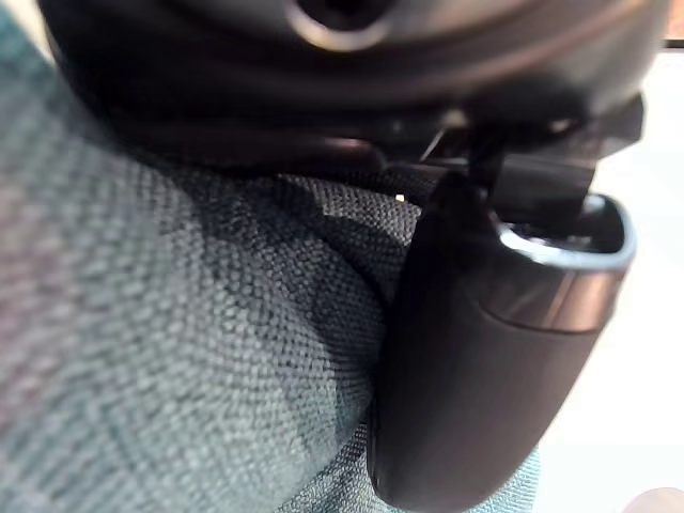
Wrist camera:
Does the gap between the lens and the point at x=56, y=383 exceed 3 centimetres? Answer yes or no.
yes
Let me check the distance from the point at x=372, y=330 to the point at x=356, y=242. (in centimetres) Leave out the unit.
2.0
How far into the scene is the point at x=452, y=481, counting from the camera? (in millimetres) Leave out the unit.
68
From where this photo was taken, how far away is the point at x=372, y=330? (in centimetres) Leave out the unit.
7.0
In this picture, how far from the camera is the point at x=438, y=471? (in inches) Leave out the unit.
2.7
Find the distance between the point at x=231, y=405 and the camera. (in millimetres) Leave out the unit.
53
